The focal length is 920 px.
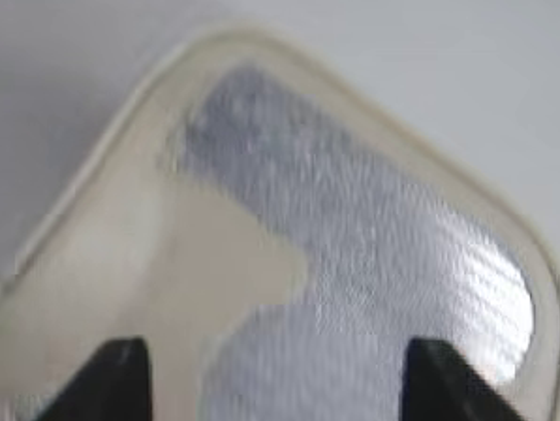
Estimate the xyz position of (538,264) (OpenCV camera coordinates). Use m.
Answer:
(0.075, 0.015, 0.272)

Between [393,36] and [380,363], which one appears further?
[393,36]

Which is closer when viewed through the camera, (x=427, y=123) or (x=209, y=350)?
(x=209, y=350)

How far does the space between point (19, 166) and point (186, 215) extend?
0.177 m

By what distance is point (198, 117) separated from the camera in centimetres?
26.4

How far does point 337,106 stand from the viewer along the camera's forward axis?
28.0 centimetres

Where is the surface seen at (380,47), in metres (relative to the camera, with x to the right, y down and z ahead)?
(0.053, -0.086, 0.484)

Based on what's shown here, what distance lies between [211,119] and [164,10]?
0.703ft

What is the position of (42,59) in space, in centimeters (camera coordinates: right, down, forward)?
(-11.2, -7.1, 43.1)

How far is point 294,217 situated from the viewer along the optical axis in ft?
0.847

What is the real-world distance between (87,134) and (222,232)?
0.186m

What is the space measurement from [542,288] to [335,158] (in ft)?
0.227

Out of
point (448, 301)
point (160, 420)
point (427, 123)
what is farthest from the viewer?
point (427, 123)

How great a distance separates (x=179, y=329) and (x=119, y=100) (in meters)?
0.217

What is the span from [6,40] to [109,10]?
5.4cm

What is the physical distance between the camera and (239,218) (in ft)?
0.831

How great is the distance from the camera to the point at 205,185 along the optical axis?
0.255m

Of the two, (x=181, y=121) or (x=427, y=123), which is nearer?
(x=181, y=121)

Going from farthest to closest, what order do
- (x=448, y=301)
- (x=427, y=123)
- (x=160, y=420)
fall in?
(x=427, y=123) > (x=448, y=301) > (x=160, y=420)

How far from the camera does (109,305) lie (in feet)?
0.760

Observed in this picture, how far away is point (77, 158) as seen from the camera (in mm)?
410

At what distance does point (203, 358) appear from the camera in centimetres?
23.3

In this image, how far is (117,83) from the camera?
434mm
